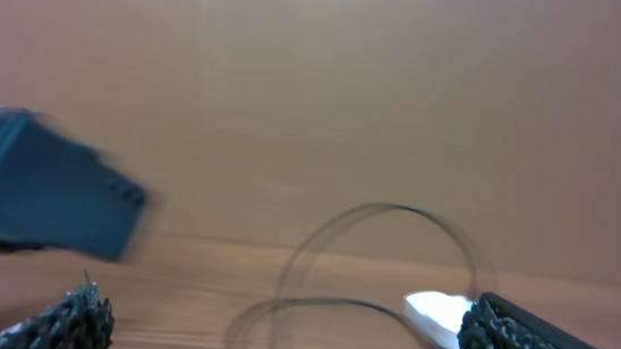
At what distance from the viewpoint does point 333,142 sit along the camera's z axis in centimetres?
61.5

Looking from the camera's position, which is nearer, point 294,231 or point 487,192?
point 487,192

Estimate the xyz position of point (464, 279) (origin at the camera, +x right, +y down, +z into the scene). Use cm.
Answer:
(23.5, 16.1, 57.1)

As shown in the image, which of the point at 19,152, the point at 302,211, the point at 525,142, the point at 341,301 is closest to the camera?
the point at 19,152

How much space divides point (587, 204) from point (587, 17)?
0.875 ft

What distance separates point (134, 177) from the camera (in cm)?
69.8

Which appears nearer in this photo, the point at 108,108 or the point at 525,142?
the point at 525,142

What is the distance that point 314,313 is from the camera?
475 millimetres

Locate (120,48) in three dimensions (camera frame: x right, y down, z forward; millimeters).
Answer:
(-342, -228, 646)

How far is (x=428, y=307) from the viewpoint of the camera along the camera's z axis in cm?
41.5

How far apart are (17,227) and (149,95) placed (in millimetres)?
439

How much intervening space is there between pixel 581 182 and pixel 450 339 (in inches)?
13.89

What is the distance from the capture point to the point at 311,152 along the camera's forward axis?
2.050 feet

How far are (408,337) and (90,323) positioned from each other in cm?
42.2

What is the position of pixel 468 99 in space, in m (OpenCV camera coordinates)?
(0.238, -0.113, 0.562)

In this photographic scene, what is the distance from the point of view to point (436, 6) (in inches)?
21.37

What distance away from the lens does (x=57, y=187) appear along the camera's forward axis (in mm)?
285

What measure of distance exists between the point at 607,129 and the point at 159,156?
72.3 cm

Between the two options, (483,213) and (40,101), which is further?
(40,101)

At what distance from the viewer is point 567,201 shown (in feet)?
1.860

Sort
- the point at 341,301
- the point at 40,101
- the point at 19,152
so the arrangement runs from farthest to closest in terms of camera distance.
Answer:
the point at 40,101
the point at 341,301
the point at 19,152

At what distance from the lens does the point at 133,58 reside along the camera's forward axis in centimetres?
64.7

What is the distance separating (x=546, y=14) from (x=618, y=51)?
0.350ft
